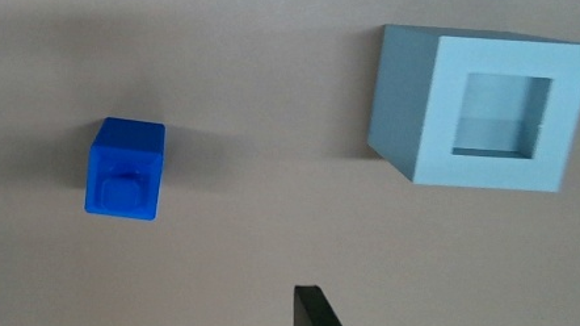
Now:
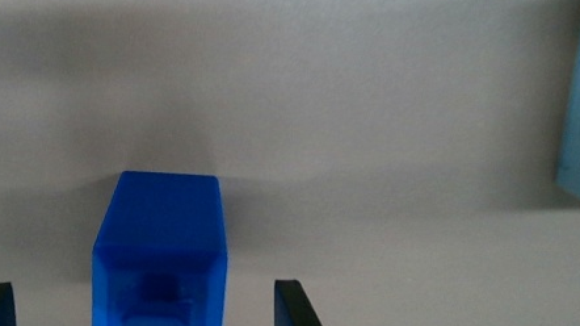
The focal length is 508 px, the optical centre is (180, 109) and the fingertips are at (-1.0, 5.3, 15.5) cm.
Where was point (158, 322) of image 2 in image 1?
[123, 185]
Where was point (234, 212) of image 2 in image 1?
[172, 147]
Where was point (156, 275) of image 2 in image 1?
[123, 164]
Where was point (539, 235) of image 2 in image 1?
[357, 174]
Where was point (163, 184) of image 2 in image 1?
[130, 125]
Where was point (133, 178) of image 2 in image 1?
[112, 120]
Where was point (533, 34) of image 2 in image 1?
[353, 53]
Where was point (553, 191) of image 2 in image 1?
[364, 147]
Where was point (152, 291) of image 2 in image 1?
[121, 172]
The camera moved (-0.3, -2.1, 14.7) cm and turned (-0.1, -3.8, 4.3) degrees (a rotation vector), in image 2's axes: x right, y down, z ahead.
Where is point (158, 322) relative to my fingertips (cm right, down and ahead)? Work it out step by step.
In image 1: (123, 185)
Lens distortion: small
Without the rotation = (123, 185) rotated by (0.1, 3.8, -4.3) degrees = (163, 187)
Shift in y = 187 - 322 = -135 px
Pixels from centre = 187 - 109 = 78 px
Depth = (focal length * move down - pixels from centre * move ahead) / shift = (508 * (-2.1) - 78 * 14.7) / (-135) = (-1066.8 - 1146.6) / (-135) = -2213.4 / (-135) = 16.4 cm
Right of the camera = (x - centre x) * depth / focal length = (158 - 180) * 16.4 / 508 = -0.7 cm
Down from the camera = (y - centre y) * depth / focal length = (322 - 109) * 16.4 / 508 = 6.9 cm
Offset = (right, down, depth) - fingertips = (-0.7, 6.9, 16.4) - (-1.0, 5.3, 15.5) = (0.3, 1.6, 0.9) cm
Between the fingers? maybe
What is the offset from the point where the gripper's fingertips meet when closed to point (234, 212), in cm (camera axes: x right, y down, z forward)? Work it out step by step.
In image 1: (172, 147)
Lens distortion: small
Without the rotation = (172, 147) rotated by (0.1, 3.8, -4.3) degrees = (209, 145)
Shift in y = 145 - 212 = -67 px
Pixels from centre = 145 - 109 = 36 px
Depth = (focal length * move down - pixels from centre * move ahead) / shift = (508 * (-2.1) - 36 * 14.7) / (-67) = (-1066.8 - 529.2) / (-67) = -1596 / (-67) = 23.8 cm
Right of the camera = (x - centre x) * depth / focal length = (234 - 180) * 23.8 / 508 = 2.5 cm
Down from the camera = (y - centre y) * depth / focal length = (212 - 109) * 23.8 / 508 = 4.8 cm
Offset = (right, down, depth) - fingertips = (2.5, 4.8, 23.8) - (-1.0, 5.3, 15.5) = (3.5, -0.5, 8.3) cm
Between the fingers? no
